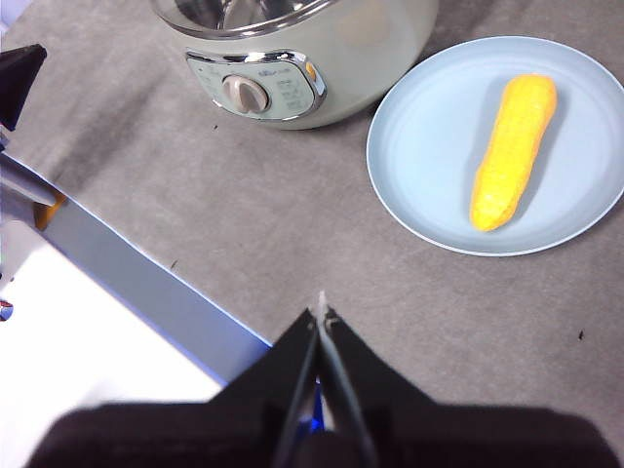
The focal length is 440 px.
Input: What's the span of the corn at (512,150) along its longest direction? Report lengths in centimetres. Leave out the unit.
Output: 12.8
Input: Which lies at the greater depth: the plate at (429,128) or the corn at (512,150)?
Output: plate
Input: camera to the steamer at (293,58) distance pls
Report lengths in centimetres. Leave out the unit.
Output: 33.1
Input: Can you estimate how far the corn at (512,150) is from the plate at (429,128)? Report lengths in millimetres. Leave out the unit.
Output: 87
